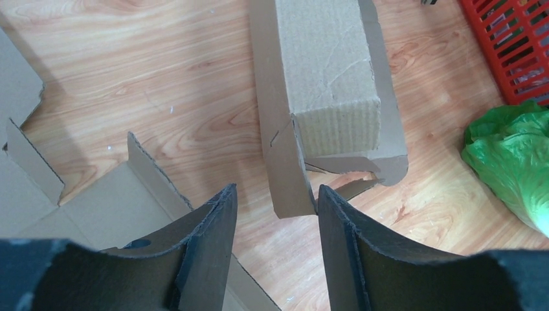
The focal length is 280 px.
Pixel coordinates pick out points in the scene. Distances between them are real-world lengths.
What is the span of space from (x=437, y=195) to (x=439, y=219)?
2.7 centimetres

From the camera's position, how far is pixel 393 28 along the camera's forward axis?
1.241 ft

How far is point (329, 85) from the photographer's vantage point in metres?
0.153

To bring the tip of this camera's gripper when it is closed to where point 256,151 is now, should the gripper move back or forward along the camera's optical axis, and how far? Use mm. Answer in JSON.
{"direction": "forward", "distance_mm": 133}

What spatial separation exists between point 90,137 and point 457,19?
0.509 metres

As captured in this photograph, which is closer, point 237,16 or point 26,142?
point 26,142

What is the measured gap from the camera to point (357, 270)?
7.7cm

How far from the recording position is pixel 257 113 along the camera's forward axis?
29.2 cm

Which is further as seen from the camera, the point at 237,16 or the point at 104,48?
the point at 237,16

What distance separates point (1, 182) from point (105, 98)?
0.101 meters

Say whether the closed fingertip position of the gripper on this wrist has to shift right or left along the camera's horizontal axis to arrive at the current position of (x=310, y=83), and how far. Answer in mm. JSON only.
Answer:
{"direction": "right", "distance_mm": 19}

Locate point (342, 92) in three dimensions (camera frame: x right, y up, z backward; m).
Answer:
(0.034, 0.035, -0.150)

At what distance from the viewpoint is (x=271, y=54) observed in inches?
7.24

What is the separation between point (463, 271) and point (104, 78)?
30.6cm

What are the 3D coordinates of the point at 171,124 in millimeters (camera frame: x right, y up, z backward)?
(-103, 32, -267)

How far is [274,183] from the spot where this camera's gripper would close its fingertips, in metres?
0.047

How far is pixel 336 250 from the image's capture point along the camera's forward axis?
4.03 inches

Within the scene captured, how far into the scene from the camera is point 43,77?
9.69 inches

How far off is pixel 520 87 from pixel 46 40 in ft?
1.836

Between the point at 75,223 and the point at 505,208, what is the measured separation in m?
0.471

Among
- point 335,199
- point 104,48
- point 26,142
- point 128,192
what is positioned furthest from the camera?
point 104,48

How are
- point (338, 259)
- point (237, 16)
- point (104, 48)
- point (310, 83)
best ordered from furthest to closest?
point (237, 16), point (104, 48), point (310, 83), point (338, 259)

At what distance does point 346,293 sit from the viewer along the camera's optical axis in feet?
0.292

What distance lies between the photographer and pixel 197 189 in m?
0.258

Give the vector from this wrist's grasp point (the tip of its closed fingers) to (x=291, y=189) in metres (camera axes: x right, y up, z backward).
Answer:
(0.009, -0.002, -0.023)

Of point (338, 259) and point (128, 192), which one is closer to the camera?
point (338, 259)

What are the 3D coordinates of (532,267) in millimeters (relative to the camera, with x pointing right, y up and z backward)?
(30, -13, -33)
